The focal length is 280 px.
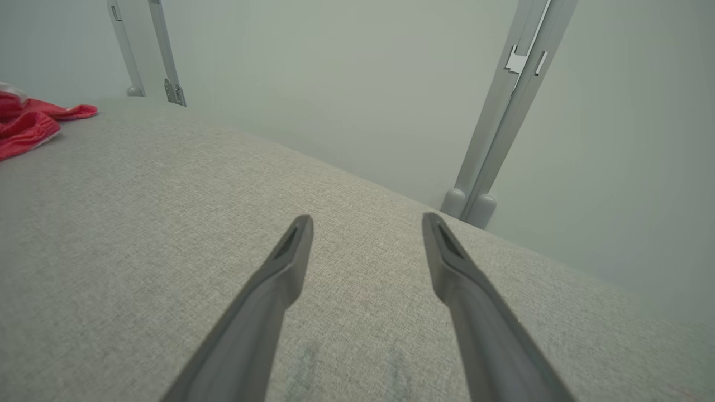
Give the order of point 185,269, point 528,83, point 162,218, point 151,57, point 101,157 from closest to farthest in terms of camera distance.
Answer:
point 185,269 < point 162,218 < point 101,157 < point 528,83 < point 151,57

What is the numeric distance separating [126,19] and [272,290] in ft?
3.452

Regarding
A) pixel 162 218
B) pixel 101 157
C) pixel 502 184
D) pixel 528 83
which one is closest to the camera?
pixel 162 218

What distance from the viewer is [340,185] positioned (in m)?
0.294

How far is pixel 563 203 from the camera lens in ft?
1.567

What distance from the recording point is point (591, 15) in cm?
35.2

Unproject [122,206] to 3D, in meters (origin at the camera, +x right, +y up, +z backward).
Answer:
(-0.196, -0.007, -0.224)

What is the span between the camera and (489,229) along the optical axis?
0.577 meters

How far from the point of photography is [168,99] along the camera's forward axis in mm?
915

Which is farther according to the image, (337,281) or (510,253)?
(510,253)

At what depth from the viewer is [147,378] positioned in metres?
0.130

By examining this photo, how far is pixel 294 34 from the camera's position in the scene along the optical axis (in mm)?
585

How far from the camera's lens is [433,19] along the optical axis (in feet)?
1.450

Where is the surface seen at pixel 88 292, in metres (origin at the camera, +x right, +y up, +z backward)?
(-0.164, -0.057, -0.161)

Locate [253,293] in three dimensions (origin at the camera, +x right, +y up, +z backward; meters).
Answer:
(-0.027, -0.025, -0.073)

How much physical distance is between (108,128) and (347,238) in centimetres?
35.4

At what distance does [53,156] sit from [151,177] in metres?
0.129

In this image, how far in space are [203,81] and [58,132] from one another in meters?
0.577

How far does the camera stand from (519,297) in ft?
0.658

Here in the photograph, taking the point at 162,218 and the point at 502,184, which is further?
the point at 502,184

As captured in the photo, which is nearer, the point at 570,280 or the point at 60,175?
the point at 570,280

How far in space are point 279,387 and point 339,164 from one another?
58.3 centimetres

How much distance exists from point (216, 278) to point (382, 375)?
118 mm
